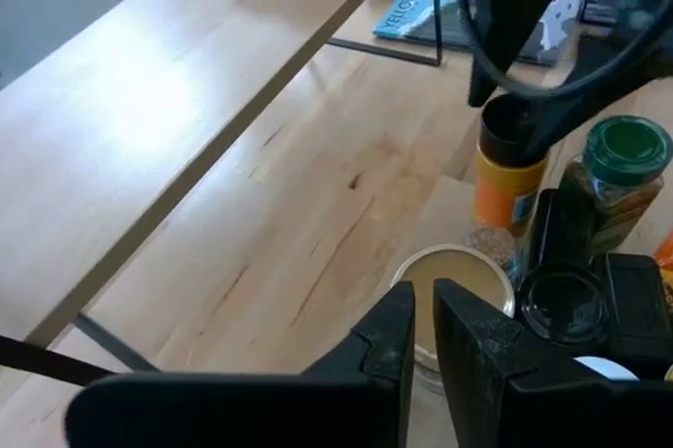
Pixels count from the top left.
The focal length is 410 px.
The gripper-frame move from the fingertips to the green-lidded jar is 12.0 centimetres right, 1.0 centimetres up and 12.2 centimetres forward.
